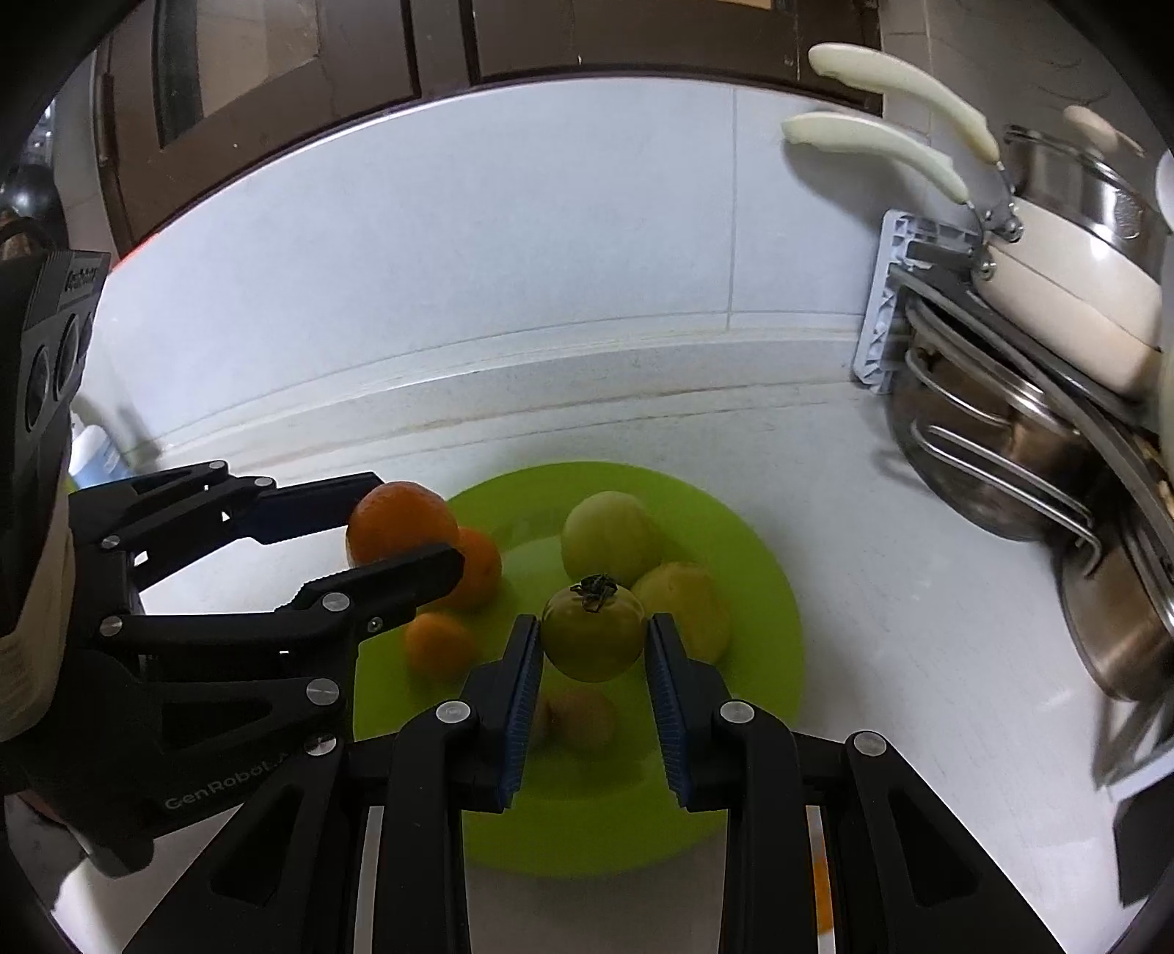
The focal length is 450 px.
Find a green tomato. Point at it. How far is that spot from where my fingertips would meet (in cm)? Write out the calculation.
Where the fingertips would meet: pixel (598, 628), depth: about 12.9 cm
Green tomato: pixel (593, 631), depth: about 10.4 cm
Forward = object depth - fingertip depth = 10.4 - 12.9 = -2.5 cm
Right of the fingertips: about -0.1 cm
Down from the fingertips: about -0.6 cm
Total distance = sqrt(forward^2 + right^2 + down^2) = sqrt((-2.5)^2 + (-0.1)^2 + (-0.6)^2) = 2.6 cm
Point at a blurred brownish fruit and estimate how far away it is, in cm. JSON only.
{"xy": [583, 719], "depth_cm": 16.4}
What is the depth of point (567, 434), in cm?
33.3
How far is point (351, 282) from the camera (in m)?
0.269
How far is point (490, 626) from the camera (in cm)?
22.1
